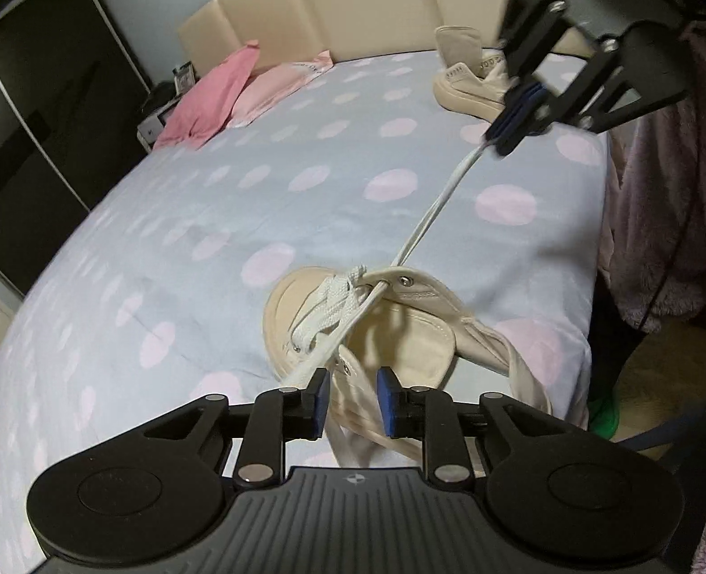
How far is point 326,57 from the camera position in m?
1.037

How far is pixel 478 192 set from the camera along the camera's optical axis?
366 millimetres

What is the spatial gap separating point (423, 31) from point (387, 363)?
1.050 m

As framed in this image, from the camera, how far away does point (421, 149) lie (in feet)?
1.512

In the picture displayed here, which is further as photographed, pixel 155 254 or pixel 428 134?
pixel 155 254

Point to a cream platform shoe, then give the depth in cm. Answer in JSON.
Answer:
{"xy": [398, 328], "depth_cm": 22.3}

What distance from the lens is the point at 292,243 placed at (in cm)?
41.3

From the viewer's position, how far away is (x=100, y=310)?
1.689ft

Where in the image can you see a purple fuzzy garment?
(658, 221)

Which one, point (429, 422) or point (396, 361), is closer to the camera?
point (429, 422)

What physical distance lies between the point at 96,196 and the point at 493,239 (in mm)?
2512

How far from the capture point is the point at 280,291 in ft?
0.918

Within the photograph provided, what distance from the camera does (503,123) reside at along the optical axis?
6.56 inches

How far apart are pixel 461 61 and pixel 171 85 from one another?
197.8 centimetres

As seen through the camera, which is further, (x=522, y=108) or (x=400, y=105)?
(x=400, y=105)

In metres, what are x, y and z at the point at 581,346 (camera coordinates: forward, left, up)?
(0.231, -0.192, -0.048)

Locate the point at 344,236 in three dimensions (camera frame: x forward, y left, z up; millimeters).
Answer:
(387, 10, 59)

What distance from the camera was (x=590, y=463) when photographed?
4.9 centimetres

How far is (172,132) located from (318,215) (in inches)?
48.13
